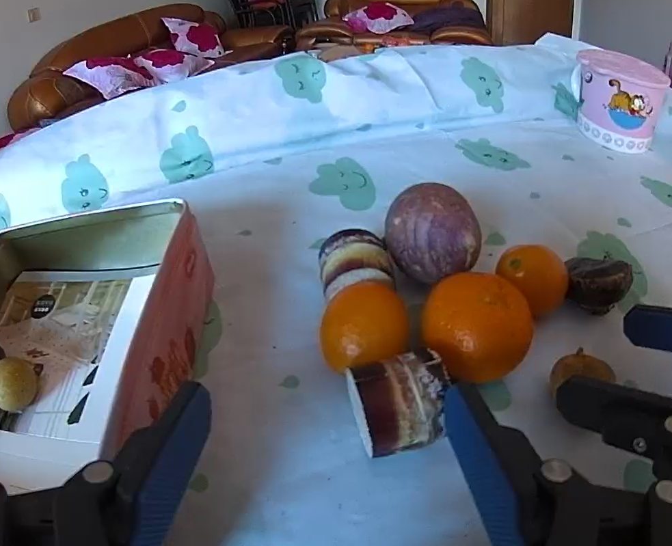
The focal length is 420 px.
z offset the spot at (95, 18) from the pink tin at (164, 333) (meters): 1.962
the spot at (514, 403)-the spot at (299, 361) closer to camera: spot at (514, 403)
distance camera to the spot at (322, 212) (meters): 0.263
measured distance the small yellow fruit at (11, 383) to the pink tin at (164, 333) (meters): 0.086
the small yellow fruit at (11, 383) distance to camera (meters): 0.143
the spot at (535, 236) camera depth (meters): 0.229
